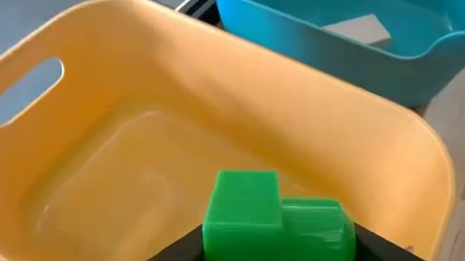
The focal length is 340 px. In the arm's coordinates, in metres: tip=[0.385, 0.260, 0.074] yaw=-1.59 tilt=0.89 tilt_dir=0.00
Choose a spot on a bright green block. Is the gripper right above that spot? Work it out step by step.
Bright green block: pixel (275, 251)
Going straight down, the gripper lands at: (283, 239)
Error right in the image ≈ -0.004 m
Error up in the image ≈ -0.013 m
Image right, in the arm's axes = (cos(yaw), sin(yaw)) = (cos(-1.59), sin(-1.59)) = (-0.019, -1.000)
Image up, in the arm's axes = (-sin(yaw), cos(yaw)) = (1.000, -0.019)
Move = error right × image right + error up × image up = -0.004 × (-0.019, -1.000) + (-0.013) × (1.000, -0.019) = (-0.013, 0.004) m
Goal = tip + move = (0.385, 0.260) + (-0.013, 0.004) = (0.372, 0.264) m
Distance to move = √((-0.013)² + 0.004²) = 0.014 m
Lined up (within 0.02 m)? 0.014 < 0.02, so yes
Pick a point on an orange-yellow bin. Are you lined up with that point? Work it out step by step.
Orange-yellow bin: pixel (125, 157)
Going straight down, the gripper lands at: (283, 239)
Error right in the image ≈ -0.096 m
Error up in the image ≈ 0.087 m
Image right, in the arm's axes = (cos(yaw), sin(yaw)) = (cos(-1.59), sin(-1.59)) = (-0.019, -1.000)
Image up, in the arm's axes = (-sin(yaw), cos(yaw)) = (1.000, -0.019)
Move = error right × image right + error up × image up = -0.096 × (-0.019, -1.000) + 0.087 × (1.000, -0.019) = (0.089, 0.094) m
Goal = tip + move = (0.385, 0.260) + (0.089, 0.094) = (0.474, 0.354) m
Distance to move = √(0.089² + 0.094²) = 0.129 m
Lined up (within 0.02 m)? 0.129 ≥ 0.02, so no
